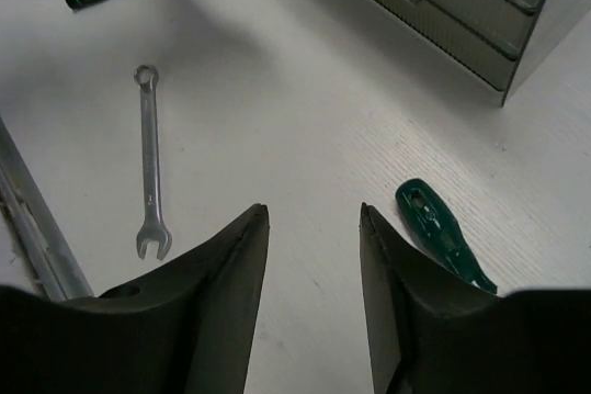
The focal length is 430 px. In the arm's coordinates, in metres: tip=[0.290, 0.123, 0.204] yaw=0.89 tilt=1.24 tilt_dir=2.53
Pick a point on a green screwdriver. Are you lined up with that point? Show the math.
Green screwdriver: at (427, 215)
Spot straight below the gripper: (368, 274)
Error right in the picture ≈ 0.045 m
Error up in the picture ≈ 0.037 m
Picture right, in the arm's axes = (cos(yaw), sin(yaw)) = (cos(0.89), sin(0.89)) = (0.629, 0.777)
Picture up, in the arm's axes = (-sin(yaw), cos(yaw)) = (-0.777, 0.629)
Move = error right × picture right + error up × picture up = 0.045 × (0.629, 0.777) + 0.037 × (-0.777, 0.629) = (0.000, 0.058) m
Target = tip + move = (0.290, 0.123) + (0.000, 0.058) = (0.290, 0.181) m
Distance to move = √(0.000² + 0.058²) = 0.058 m
Lined up (within 0.02 m)? 0.058 ≥ 0.02, so no
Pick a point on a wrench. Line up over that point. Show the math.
Wrench: at (154, 232)
Spot straight below the gripper: (368, 274)
Error right in the picture ≈ -0.184 m
Error up in the picture ≈ 0.036 m
Picture right, in the arm's axes = (cos(yaw), sin(yaw)) = (cos(0.89), sin(0.89)) = (0.629, 0.777)
Picture up, in the arm's axes = (-sin(yaw), cos(yaw)) = (-0.777, 0.629)
Move = error right × picture right + error up × picture up = -0.184 × (0.629, 0.777) + 0.036 × (-0.777, 0.629) = (-0.144, -0.120) m
Target = tip + move = (0.290, 0.123) + (-0.144, -0.120) = (0.146, 0.003) m
Distance to move = √((-0.144)² + (-0.120)²) = 0.187 m
Lined up to begin with (within 0.02 m)? 0.187 ≥ 0.02, so no
